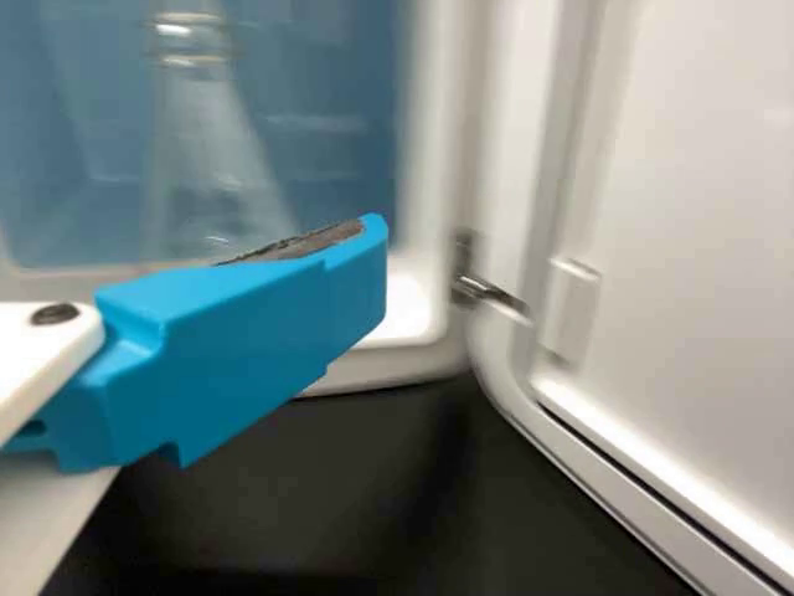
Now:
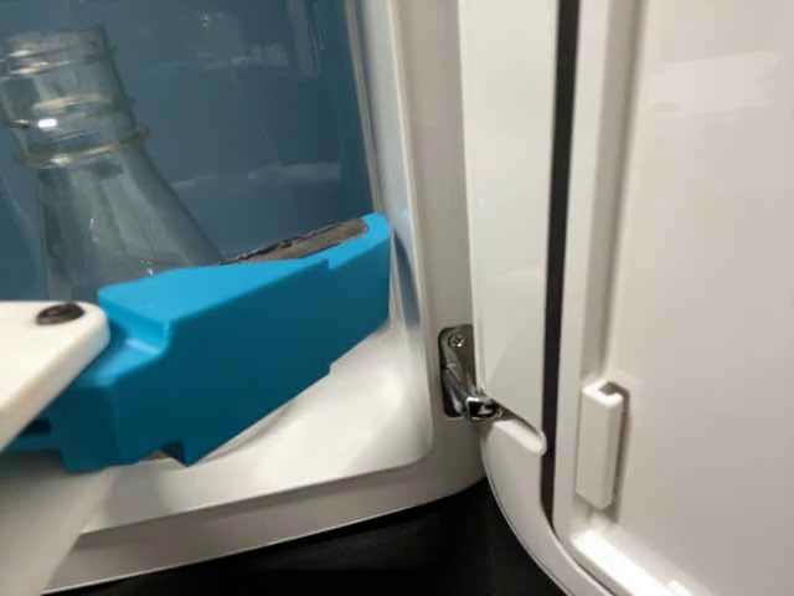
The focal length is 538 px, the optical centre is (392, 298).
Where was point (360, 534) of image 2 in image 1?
[376, 397]
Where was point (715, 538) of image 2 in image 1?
[647, 373]
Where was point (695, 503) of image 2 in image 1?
[637, 350]
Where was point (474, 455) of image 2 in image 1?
[473, 343]
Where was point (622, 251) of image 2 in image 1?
[610, 166]
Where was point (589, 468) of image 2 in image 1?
[566, 331]
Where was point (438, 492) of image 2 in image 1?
[441, 371]
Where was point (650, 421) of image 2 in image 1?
[614, 292]
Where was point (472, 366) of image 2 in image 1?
[483, 266]
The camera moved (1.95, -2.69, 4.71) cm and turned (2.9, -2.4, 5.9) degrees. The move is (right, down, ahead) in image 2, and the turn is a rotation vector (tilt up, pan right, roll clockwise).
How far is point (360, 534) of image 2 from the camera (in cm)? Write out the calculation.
Same point in image 1: (376, 397)
Lens distortion: small
Without the rotation = (376, 397) rotated by (-2.9, 2.4, -5.9) degrees = (410, 425)
Shift in y = 425 − 534 = -109 px
Pixels from centre = 425 − 298 = 127 px
Depth = (focal length × move down − pixels from centre × move ahead) / shift = (538 × (-2.69) − 127 × 4.71) / (-109) = (-1447.22 − 598.17) / (-109) = -2045.39 / (-109) = 18.8 cm
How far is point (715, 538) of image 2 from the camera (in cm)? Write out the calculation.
Same point in image 1: (647, 373)
Lens distortion: small
Without the rotation = (647, 373) rotated by (-2.9, 2.4, -5.9) degrees = (685, 374)
Shift in y = 374 − 538 = -164 px
Pixels from centre = 374 − 298 = 76 px
Depth = (focal length × move down − pixels from centre × move ahead) / shift = (538 × (-2.69) − 76 × 4.71) / (-164) = (-1447.22 − 357.96) / (-164) = -1805.18 / (-164) = 11.0 cm
